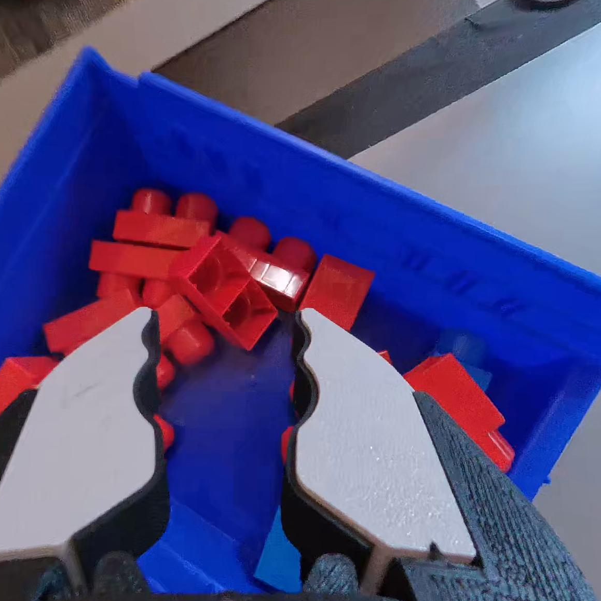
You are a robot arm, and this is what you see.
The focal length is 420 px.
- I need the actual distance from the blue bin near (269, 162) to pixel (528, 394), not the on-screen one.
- 182 millimetres
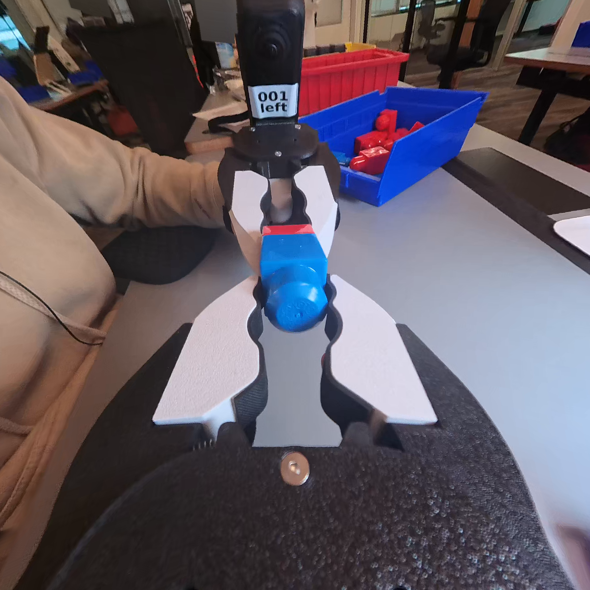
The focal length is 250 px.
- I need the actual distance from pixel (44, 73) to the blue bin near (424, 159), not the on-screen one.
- 4071 millimetres
